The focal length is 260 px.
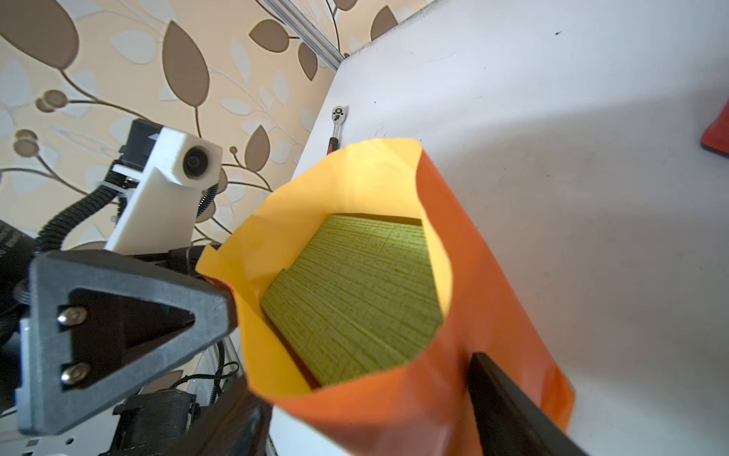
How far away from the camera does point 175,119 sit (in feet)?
1.805

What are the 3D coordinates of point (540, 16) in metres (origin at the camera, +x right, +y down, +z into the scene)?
(0.185, -0.213, 0.281)

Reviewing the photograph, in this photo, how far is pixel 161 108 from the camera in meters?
0.535

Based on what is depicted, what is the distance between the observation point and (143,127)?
163 millimetres

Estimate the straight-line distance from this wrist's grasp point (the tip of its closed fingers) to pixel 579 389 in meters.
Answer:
0.152

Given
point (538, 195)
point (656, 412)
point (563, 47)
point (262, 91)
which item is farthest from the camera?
point (262, 91)

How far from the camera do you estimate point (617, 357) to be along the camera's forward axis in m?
0.152

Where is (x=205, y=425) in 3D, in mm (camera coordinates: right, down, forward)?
(-41, 47, 63)

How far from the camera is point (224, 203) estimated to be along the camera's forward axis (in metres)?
0.631

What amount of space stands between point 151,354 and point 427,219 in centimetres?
12.2

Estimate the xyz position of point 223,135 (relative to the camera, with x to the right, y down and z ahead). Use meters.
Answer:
(-0.359, -0.196, 0.611)

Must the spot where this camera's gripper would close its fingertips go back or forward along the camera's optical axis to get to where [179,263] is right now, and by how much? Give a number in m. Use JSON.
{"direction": "forward", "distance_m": 0.076}

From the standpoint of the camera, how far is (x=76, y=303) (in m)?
0.105

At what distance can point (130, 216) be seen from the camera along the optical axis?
6.00 inches

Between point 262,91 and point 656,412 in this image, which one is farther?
point 262,91

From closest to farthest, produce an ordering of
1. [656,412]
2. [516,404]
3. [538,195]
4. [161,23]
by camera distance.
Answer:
[516,404], [656,412], [538,195], [161,23]

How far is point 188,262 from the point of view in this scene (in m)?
0.171

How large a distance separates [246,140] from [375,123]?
0.381 m

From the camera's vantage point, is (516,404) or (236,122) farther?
(236,122)

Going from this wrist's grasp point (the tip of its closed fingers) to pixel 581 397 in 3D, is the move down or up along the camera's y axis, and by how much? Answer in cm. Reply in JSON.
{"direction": "down", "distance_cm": 5.1}

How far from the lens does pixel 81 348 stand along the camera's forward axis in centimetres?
10.4

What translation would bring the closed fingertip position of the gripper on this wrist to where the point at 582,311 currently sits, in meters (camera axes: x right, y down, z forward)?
(0.141, 0.006, 0.076)

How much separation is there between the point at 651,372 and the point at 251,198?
723 mm

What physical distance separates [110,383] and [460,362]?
136mm

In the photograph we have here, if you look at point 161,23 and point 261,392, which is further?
point 161,23

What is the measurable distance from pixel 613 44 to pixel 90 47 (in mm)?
775

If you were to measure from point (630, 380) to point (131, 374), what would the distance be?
0.822 ft
